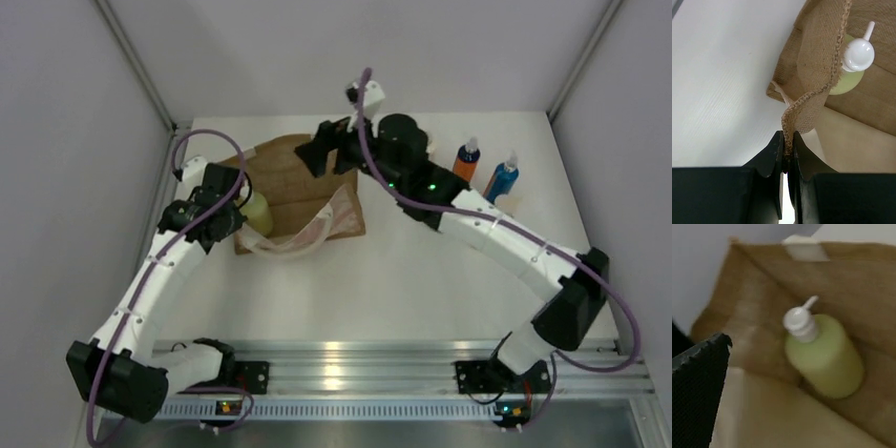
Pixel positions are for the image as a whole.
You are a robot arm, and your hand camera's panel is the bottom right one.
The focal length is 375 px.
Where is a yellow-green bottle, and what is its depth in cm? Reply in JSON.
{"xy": [828, 363], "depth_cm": 44.8}
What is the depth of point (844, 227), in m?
0.72
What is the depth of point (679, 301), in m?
0.72
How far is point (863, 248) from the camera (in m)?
0.33
